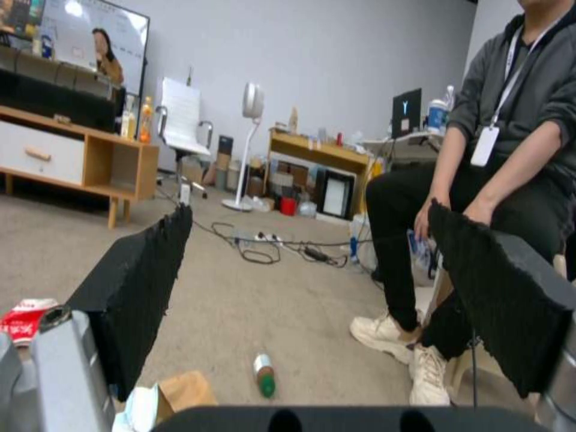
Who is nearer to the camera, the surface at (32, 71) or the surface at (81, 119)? The surface at (81, 119)
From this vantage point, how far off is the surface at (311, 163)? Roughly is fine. About 4.7 metres
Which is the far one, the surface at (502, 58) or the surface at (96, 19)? The surface at (96, 19)
